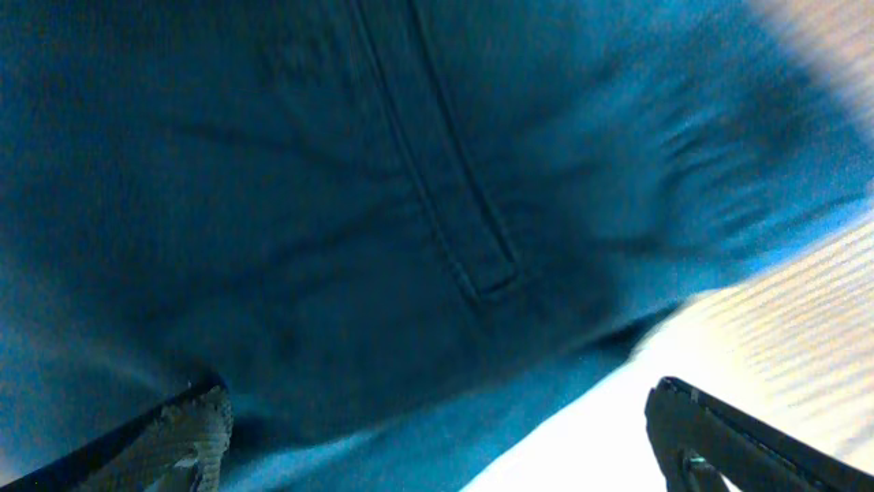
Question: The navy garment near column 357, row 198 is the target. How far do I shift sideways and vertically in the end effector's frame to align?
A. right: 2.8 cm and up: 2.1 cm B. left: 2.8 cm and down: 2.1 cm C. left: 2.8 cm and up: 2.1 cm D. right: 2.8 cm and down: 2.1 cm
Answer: C

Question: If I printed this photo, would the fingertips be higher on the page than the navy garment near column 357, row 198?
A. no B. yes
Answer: A

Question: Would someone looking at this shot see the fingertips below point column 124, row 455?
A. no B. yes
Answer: A

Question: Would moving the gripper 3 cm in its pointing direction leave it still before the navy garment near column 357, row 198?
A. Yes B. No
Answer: A

